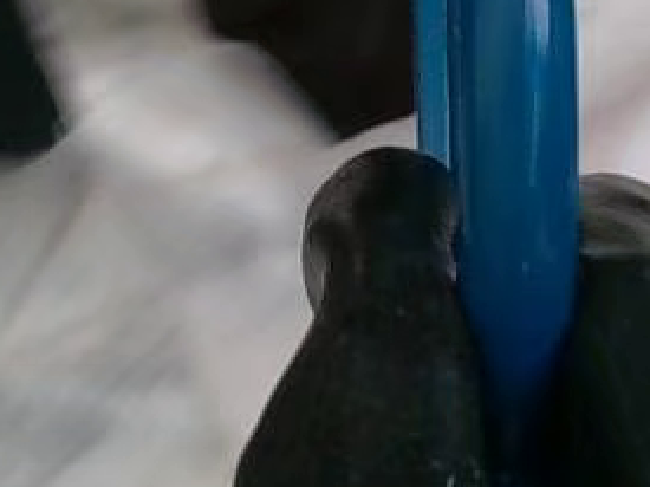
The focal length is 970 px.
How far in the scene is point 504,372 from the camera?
0.071m

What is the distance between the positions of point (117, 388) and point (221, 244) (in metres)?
0.144

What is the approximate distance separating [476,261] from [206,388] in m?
0.758

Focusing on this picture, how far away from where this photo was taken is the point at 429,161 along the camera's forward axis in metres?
0.087

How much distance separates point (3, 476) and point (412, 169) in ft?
2.617

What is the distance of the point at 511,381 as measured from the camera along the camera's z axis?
71 mm

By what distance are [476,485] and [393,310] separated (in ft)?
0.046

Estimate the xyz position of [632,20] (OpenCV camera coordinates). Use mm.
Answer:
(292, -212, 879)

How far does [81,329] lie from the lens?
2.719 feet

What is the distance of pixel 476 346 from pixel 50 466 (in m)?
0.793

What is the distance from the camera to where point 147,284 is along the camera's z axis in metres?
0.832

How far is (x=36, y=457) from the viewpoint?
81.3 centimetres

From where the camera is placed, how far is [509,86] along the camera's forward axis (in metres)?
0.068

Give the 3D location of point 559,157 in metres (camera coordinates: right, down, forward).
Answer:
(0.017, -0.006, 0.068)

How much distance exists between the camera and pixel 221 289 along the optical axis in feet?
2.719

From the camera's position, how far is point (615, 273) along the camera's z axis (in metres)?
0.070

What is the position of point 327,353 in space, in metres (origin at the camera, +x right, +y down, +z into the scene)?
(0.000, 0.007, 0.066)
